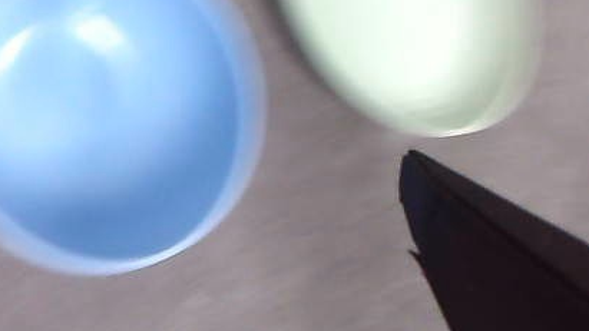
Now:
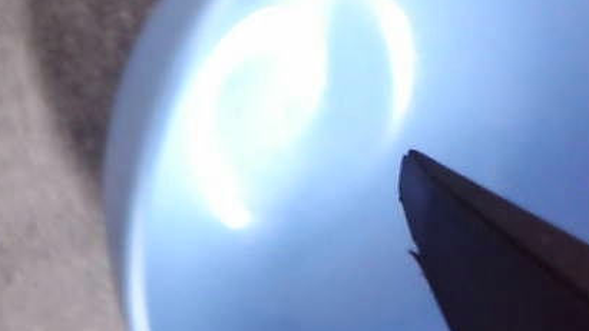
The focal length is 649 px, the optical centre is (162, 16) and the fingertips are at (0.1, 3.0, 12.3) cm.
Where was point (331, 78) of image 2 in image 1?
[85, 69]
